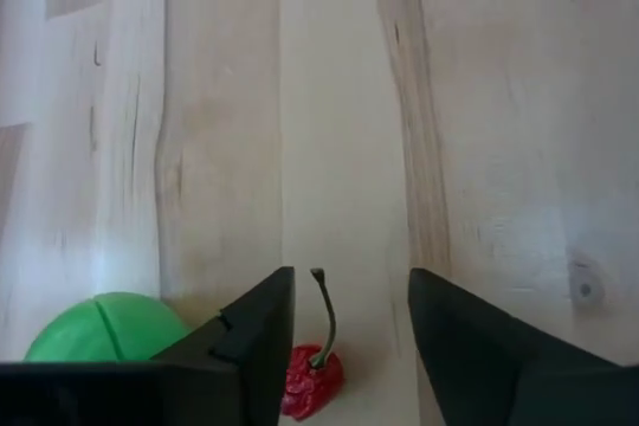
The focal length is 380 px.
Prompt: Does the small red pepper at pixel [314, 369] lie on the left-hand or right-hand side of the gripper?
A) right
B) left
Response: B)

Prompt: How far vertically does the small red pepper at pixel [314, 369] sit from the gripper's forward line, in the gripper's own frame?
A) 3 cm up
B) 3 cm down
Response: B)

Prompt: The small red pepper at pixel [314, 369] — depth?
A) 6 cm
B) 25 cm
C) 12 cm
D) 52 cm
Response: C)

